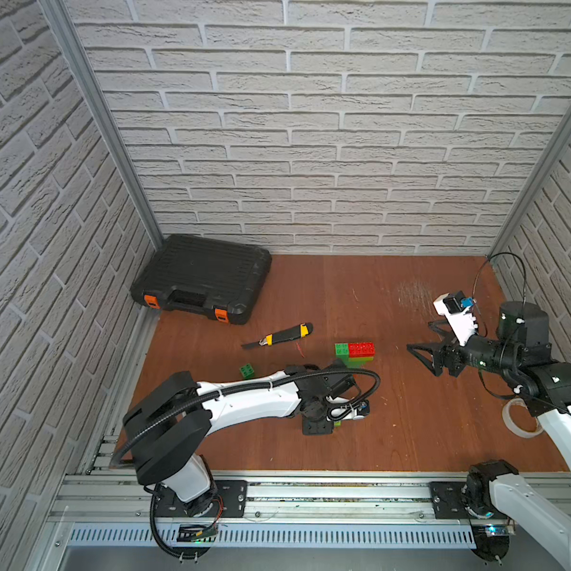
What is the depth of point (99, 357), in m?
0.900
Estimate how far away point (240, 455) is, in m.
0.814
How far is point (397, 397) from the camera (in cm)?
90.8
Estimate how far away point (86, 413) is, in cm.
85.0
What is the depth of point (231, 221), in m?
1.172
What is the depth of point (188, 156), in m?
0.984
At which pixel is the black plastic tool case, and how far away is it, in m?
(227, 281), 1.057 m
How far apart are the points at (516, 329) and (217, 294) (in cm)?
77.0
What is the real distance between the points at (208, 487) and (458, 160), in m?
1.028
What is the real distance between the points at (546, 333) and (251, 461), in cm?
66.9
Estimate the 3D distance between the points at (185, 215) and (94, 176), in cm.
30.7
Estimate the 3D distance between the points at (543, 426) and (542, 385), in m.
0.063
